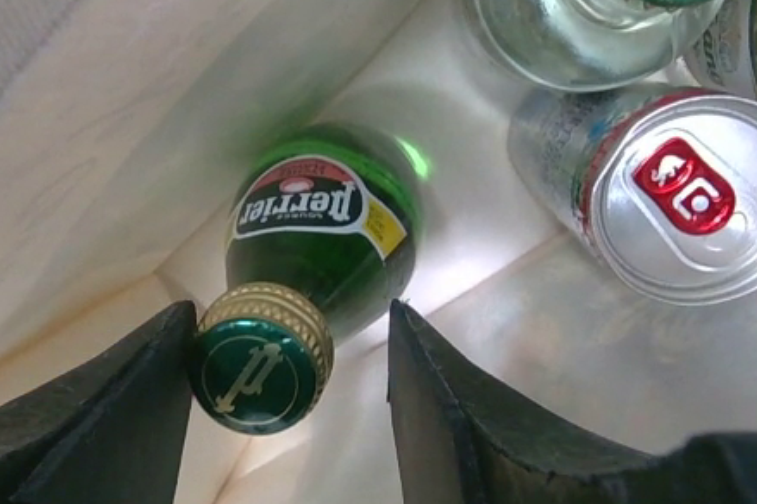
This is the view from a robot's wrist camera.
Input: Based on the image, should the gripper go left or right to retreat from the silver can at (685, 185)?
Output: Left.
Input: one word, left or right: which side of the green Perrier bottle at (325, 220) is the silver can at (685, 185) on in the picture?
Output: Right.
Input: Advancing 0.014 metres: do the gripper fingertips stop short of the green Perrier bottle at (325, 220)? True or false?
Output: True.
